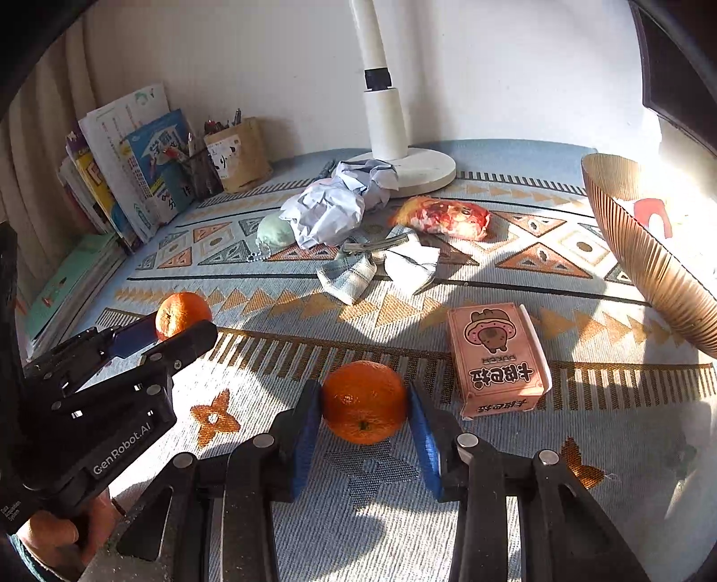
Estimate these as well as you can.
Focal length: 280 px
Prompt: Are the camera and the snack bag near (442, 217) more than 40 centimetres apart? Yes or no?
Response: No

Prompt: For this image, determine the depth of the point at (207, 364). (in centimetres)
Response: Approx. 17.5 centimetres

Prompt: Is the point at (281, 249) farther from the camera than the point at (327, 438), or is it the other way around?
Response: The point at (281, 249)

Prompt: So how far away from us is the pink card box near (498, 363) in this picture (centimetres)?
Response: Approx. 11.8 centimetres

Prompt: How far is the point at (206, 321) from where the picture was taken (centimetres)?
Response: Approx. 14.4 centimetres

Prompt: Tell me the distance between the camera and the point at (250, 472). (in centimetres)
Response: Approx. 6.2 centimetres

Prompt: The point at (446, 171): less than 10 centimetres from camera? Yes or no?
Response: No

